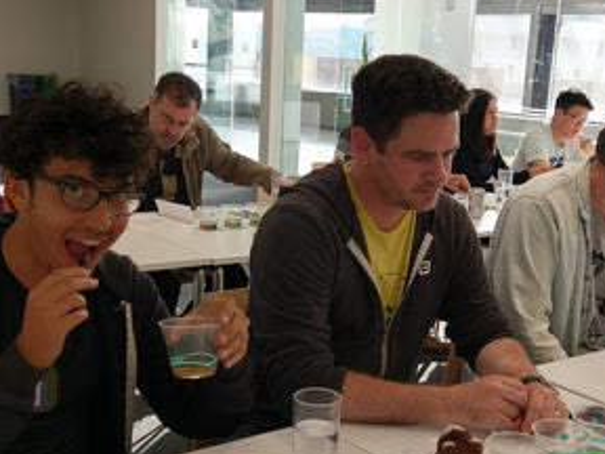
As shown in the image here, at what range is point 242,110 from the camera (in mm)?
11251

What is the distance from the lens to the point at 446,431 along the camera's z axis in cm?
152

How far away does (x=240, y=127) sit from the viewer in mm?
11395

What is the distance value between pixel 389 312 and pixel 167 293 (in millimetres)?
2499

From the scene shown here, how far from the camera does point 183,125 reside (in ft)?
14.3

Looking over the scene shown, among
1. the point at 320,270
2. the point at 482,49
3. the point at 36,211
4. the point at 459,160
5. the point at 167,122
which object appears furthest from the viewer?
the point at 482,49

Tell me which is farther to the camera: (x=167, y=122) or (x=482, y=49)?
(x=482, y=49)

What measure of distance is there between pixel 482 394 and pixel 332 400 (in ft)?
1.50

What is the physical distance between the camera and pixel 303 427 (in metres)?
1.26

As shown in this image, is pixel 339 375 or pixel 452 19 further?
pixel 452 19

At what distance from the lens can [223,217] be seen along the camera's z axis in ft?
13.8

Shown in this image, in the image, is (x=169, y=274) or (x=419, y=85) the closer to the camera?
(x=419, y=85)

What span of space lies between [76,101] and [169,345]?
0.47 meters

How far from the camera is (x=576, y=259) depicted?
7.86 feet

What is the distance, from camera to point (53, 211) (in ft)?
4.81

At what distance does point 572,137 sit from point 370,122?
4190 millimetres

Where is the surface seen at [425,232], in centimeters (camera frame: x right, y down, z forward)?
(31, 1, 208)

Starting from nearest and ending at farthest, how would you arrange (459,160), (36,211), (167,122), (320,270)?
(36,211) → (320,270) → (167,122) → (459,160)

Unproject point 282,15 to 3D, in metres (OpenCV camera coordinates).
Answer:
(-0.21, -2.40, 9.87)

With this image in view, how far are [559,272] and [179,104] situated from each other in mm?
2428

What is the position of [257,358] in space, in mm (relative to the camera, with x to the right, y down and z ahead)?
(-99, 296, 1914)

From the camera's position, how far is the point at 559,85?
7212 mm

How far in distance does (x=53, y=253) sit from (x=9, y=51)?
51.9ft
